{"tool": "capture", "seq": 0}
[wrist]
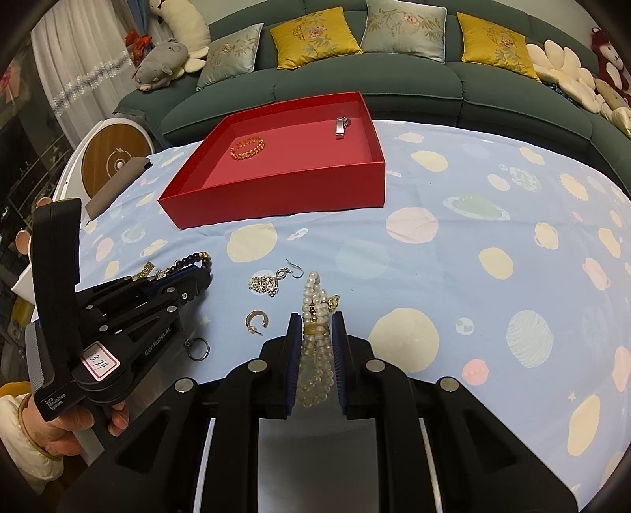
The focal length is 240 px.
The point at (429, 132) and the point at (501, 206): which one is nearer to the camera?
The point at (501, 206), I think.
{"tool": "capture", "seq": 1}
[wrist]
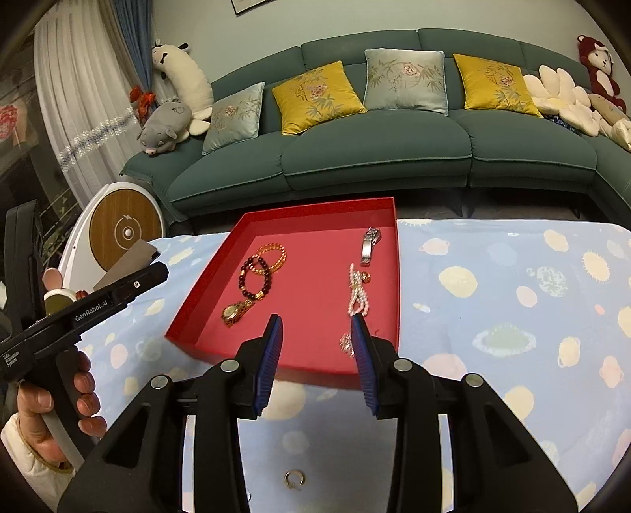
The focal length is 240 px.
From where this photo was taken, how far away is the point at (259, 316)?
Maybe 27.9 centimetres.
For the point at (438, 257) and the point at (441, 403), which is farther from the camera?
The point at (438, 257) is more distant.
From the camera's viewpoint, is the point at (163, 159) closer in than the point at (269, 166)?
No.
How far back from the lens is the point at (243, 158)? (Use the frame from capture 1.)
95.9 centimetres from the camera.
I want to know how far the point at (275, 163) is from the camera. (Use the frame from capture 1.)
Roughly 88.4 centimetres.
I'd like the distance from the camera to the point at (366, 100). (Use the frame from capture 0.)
Close to 70.3 centimetres.
